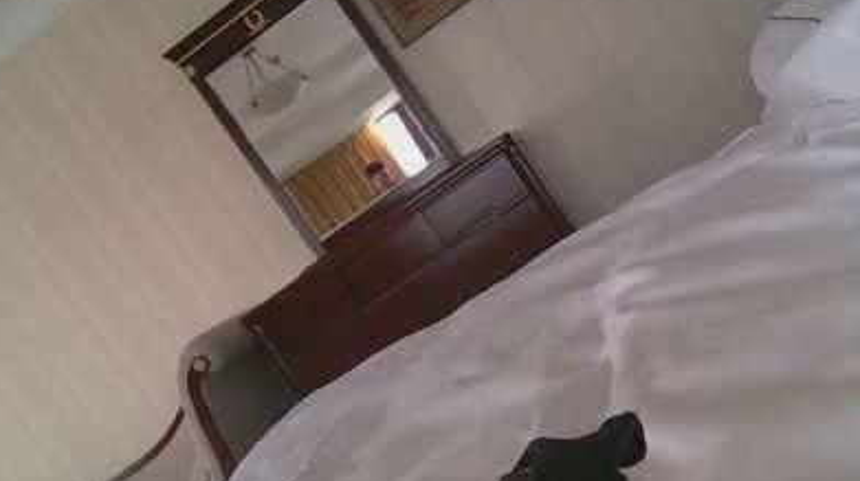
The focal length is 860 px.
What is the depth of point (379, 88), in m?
3.334
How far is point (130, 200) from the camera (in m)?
3.501
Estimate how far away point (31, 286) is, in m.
3.588
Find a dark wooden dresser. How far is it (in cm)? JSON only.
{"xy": [412, 260], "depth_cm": 301.4}
